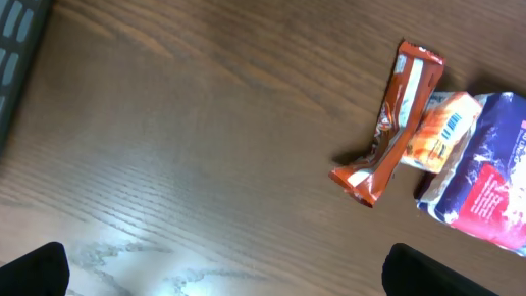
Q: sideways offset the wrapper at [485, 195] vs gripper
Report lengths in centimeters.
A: About 23.7cm to the right, I think.
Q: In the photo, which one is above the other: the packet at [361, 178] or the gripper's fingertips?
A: The packet at [361, 178] appears above the gripper's fingertips in the photo.
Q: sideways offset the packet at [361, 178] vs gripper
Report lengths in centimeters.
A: About 13.1cm to the right, I think.
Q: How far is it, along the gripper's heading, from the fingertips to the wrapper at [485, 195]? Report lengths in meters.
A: Something like 0.177m.
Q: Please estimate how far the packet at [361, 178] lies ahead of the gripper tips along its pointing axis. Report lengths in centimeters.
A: 19.9cm.
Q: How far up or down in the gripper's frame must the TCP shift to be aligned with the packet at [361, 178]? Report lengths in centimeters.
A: Go 9.5cm down.
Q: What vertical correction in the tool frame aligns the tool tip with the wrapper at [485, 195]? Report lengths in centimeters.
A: Move the gripper 10.0cm down.
